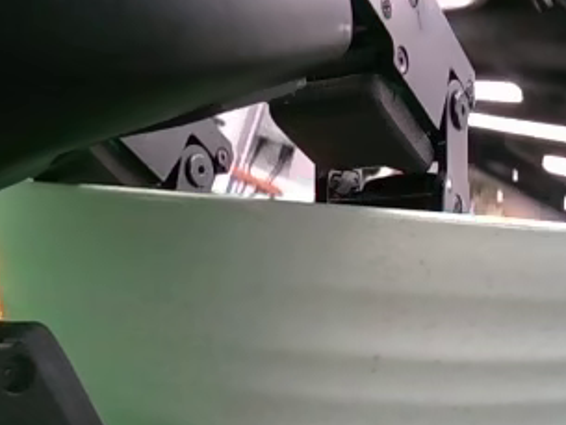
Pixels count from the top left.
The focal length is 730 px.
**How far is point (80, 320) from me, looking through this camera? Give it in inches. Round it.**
5

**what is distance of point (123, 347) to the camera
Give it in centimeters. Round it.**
11

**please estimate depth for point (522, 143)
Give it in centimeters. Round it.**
559

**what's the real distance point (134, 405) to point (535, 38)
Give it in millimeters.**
5444

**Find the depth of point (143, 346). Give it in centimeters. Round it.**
11

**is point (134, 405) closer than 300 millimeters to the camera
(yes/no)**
yes

